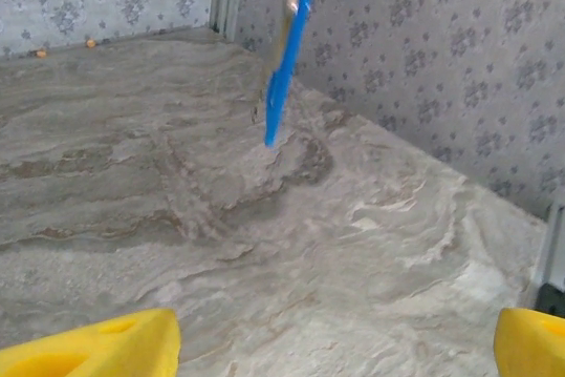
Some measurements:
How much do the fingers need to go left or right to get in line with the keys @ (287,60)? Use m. 0.011 to the left
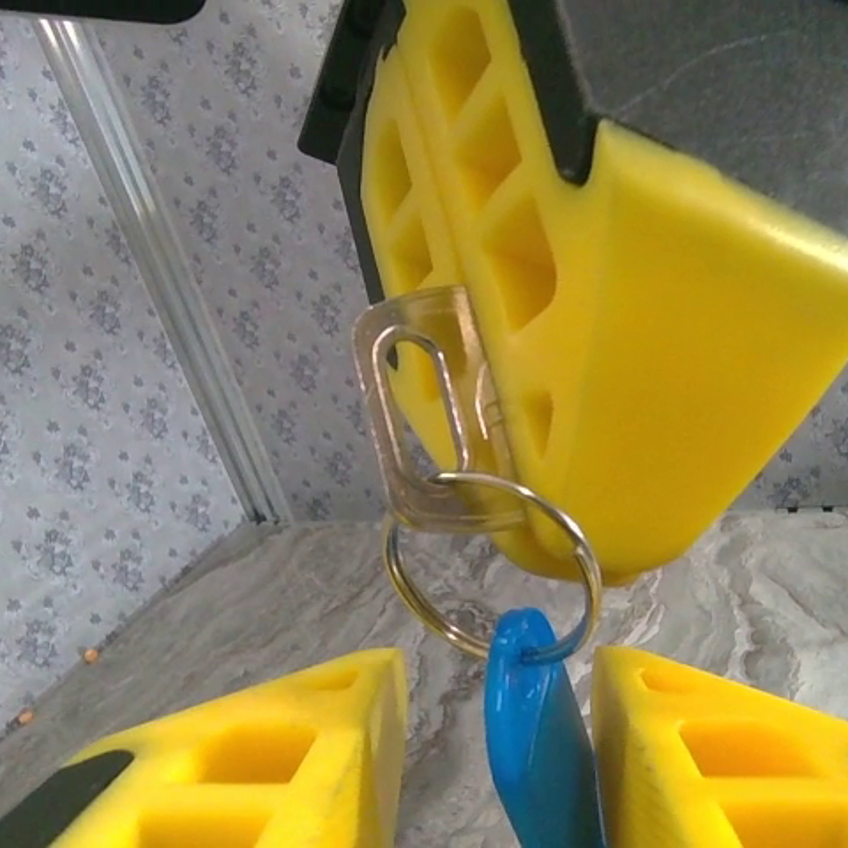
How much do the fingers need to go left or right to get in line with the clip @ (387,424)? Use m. 0.010 to the left
